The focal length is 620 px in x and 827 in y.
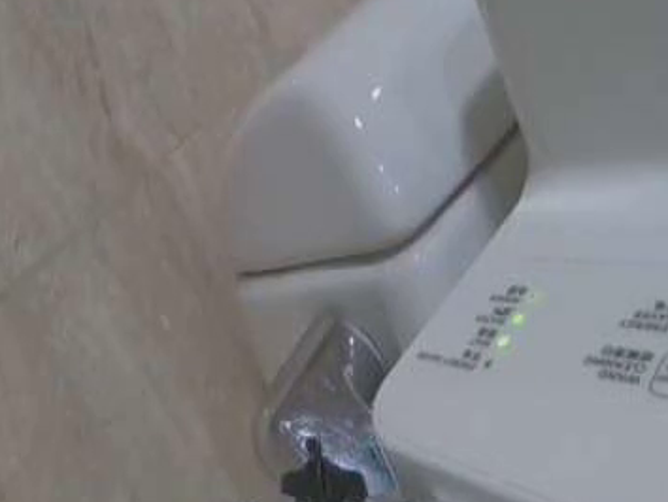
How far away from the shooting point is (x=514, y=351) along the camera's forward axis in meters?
0.160

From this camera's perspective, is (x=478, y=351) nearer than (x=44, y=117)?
Yes

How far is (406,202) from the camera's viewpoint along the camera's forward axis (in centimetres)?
23.1

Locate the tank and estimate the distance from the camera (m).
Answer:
[348, 210], 0.243 m

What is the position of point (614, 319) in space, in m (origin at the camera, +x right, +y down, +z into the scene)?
(0.068, 0.013, 0.151)

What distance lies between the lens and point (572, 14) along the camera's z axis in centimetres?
17.6

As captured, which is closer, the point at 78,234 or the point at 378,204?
the point at 378,204

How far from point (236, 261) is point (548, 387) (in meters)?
0.221

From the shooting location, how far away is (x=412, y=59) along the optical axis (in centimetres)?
24.8

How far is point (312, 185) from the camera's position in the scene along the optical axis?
0.258m

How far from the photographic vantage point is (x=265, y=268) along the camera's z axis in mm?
315

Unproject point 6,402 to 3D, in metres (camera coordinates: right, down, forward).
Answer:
(-0.171, 0.059, 0.308)

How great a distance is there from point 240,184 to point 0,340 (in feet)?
0.460

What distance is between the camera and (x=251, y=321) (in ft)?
1.116

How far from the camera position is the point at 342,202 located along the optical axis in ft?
0.799

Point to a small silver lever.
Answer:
[319, 419]

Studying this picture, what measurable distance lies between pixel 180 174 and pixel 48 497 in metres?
0.157

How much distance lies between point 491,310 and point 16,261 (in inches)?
10.06
